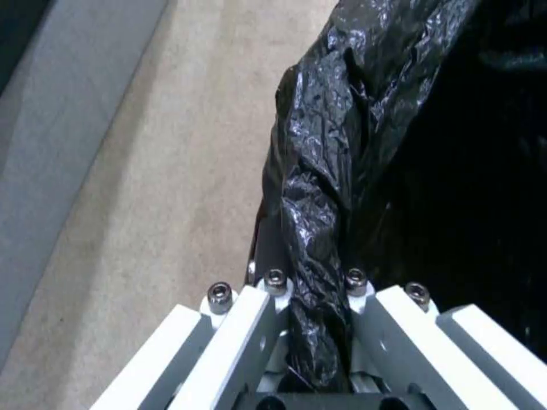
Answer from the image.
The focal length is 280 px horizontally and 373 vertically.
The distance between the camera and the black bag @ <319, 188> comes out to one hundred two millimetres.
Looking through the camera, pixel <377, 92> is about one hundred eleven millimetres away.
Between pixel <126, 30> and pixel <406, 50>, the more distant from the lens is pixel <126, 30>.
The z-distance from the camera to pixel <295, 85> is one hundred thirteen millimetres.
The Euclidean distance from pixel <45, 141> to the black bag @ <319, 188> measures four hundred eighty-nine millimetres.
Pixel <295, 85> lies at a distance from pixel <126, 30> of about five hundred sixty-six millimetres.
